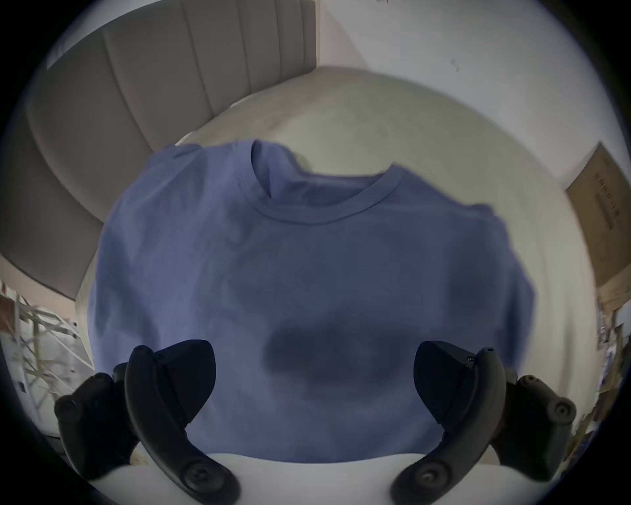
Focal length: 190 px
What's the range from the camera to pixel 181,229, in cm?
Approximately 16.5 cm

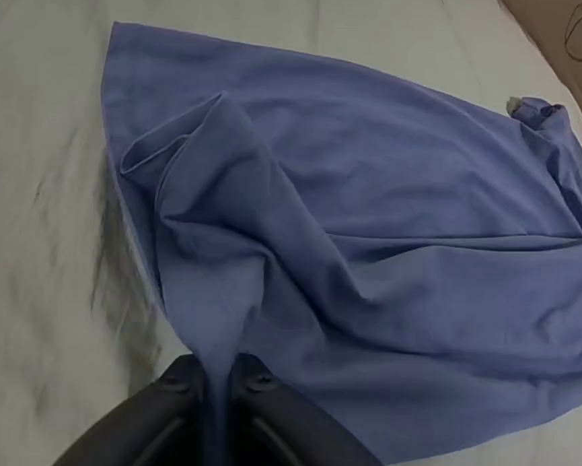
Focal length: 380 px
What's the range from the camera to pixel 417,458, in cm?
Approximately 18.6 cm

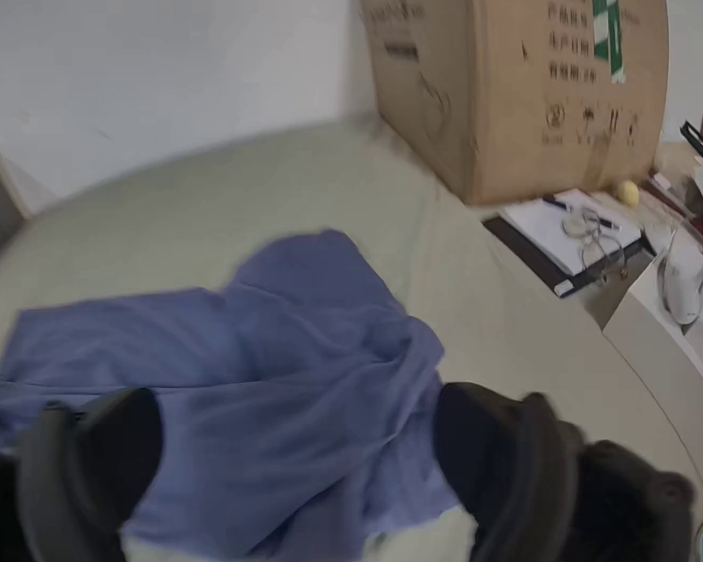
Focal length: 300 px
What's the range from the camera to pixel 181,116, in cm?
Approximately 74.5 cm

